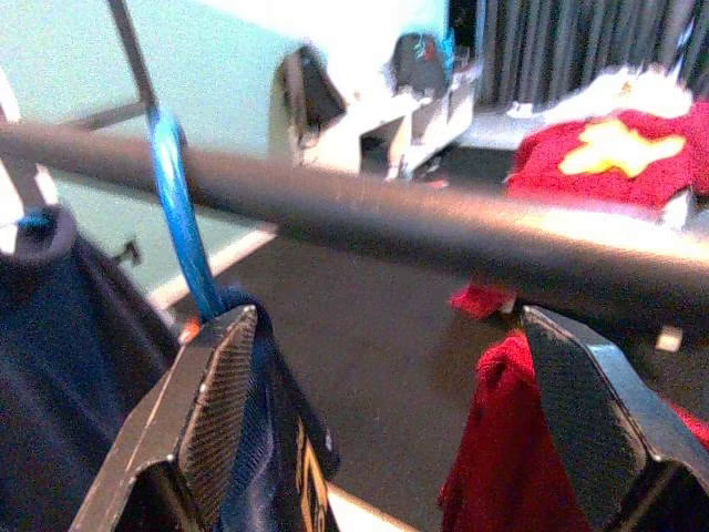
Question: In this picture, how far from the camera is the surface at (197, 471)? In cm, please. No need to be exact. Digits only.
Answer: 7

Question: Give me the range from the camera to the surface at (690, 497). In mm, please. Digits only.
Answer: 65

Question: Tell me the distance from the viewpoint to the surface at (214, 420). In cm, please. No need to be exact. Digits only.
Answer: 8

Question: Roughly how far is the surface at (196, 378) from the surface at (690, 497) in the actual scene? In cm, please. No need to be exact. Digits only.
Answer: 8

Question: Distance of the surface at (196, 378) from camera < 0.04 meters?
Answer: No

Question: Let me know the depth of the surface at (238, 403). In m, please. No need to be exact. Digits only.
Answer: 0.09

